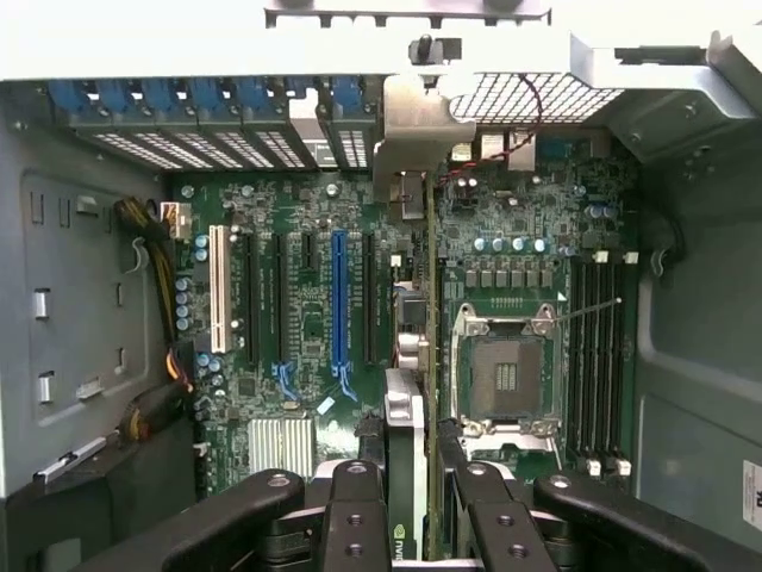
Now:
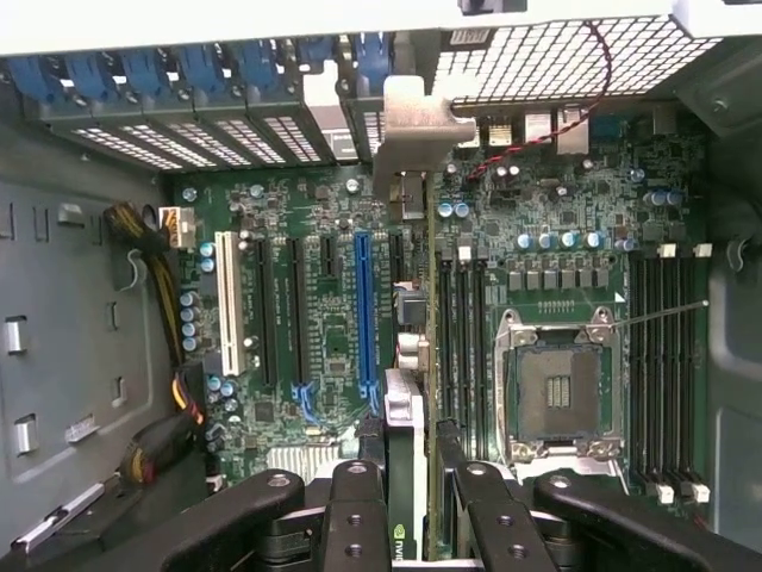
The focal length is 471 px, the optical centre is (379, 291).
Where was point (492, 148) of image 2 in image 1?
[454, 162]
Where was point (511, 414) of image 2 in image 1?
[464, 395]
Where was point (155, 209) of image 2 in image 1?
[157, 203]
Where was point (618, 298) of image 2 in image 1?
[560, 297]
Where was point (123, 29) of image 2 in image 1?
[147, 62]
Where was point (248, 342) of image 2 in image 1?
[234, 324]
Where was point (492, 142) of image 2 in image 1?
[454, 157]
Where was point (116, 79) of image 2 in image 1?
[134, 95]
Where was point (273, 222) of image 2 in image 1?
[261, 219]
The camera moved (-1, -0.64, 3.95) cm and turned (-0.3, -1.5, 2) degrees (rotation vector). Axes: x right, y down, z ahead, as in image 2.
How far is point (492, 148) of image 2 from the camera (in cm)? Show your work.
Match in image 1: (454, 162)
Lens distortion: small
Corrected for the turn = (454, 162) rotated by (0.3, 1.5, -2) degrees = (462, 156)
Disparity in x = 462 - 492 = -30 px
Pixels from centre = 462 - 379 = 83 px
Depth = (focal length * move right - pixels from centre * move ahead) / disparity = (471 * (-1) - 83 * 3.95) / (-30) = (-471 - 327.85) / (-30) = -798.85 / (-30) = 26.6 cm
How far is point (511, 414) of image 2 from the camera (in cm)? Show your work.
Match in image 1: (464, 395)
Lens distortion: small
Corrected for the turn = (464, 395) rotated by (0.3, 1.5, -2) degrees = (480, 390)
Disparity in x = 480 - 511 = -31 px
Pixels from centre = 480 - 379 = 101 px
Depth = (focal length * move right - pixels from centre * move ahead) / disparity = (471 * (-1) - 101 * 3.95) / (-31) = (-471 - 398.95) / (-31) = -869.95 / (-31) = 28.1 cm
